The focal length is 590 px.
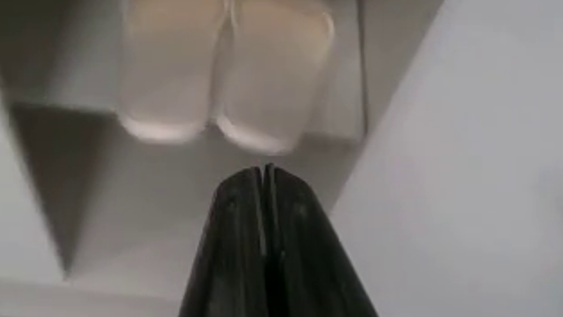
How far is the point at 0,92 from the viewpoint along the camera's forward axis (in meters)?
0.42

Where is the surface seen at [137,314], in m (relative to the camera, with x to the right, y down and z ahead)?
(-0.187, 0.201, 0.730)

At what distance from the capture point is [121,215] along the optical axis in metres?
0.68

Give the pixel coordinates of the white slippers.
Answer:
(271, 59)

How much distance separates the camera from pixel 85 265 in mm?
639

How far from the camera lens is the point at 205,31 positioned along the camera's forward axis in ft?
1.79

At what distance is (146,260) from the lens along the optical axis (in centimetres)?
65.0

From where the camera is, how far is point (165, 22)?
543 millimetres

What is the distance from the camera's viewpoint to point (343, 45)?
561mm

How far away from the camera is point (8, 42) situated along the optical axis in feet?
1.72
